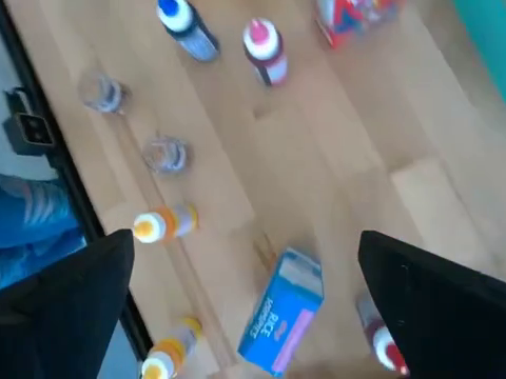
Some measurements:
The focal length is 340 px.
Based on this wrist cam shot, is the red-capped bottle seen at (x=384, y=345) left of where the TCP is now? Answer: No.
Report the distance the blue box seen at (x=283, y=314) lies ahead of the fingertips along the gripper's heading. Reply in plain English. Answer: The forward offset of the blue box seen at (x=283, y=314) from the gripper's fingertips along the tool axis is 105 mm.
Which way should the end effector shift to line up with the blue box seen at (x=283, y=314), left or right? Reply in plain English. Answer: Horizontally, the blue box seen at (x=283, y=314) is offset from the gripper to the right.
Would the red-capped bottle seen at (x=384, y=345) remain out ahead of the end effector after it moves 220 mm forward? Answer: No.
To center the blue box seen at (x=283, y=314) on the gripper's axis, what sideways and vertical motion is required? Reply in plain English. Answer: The in-plane displacement from the gripper axis to the blue box seen at (x=283, y=314) amounts to 37 mm right and 119 mm down.
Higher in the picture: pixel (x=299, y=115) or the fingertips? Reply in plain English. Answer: In the picture, pixel (x=299, y=115) appears higher than the fingertips.
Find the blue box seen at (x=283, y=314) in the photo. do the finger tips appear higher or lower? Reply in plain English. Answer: The finger tips are higher in the photo.
